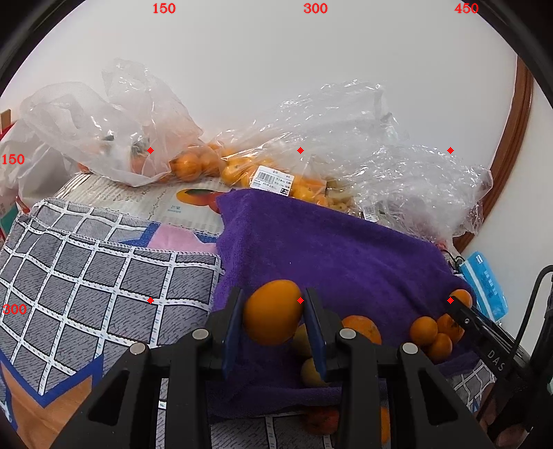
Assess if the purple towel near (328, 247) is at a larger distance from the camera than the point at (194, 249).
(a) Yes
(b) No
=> (a)
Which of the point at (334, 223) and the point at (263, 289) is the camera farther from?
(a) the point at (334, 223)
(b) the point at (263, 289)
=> (a)
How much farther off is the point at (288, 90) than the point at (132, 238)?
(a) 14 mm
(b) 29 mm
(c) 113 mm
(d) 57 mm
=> (c)
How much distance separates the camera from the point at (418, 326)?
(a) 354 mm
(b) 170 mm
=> (b)
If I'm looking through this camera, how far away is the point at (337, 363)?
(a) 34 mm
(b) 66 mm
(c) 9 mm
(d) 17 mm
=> (b)
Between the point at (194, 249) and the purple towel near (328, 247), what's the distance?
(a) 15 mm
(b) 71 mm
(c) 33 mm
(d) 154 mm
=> (d)
